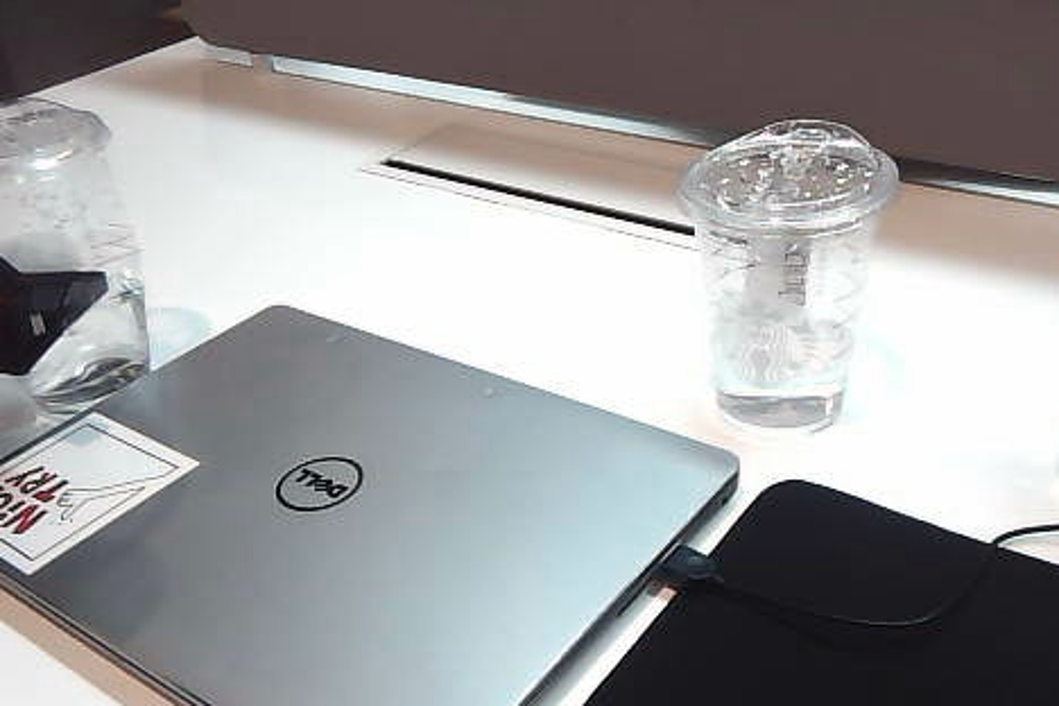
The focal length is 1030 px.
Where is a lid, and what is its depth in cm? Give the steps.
Pixel: (802, 173)
Edge pixels: (686, 175), (897, 175)
Span in the image = 897 - 686 = 211 px
Actual span ≈ 9.2 cm
Depth = focal length · actual span / span in the image = 1030 · 9.2 / 211 = 44.9 cm
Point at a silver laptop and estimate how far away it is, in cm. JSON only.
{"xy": [340, 535], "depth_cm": 44.9}
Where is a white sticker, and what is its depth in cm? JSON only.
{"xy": [28, 512], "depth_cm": 48.2}
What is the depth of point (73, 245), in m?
0.529
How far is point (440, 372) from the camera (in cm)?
54.8
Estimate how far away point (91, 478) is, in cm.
49.9
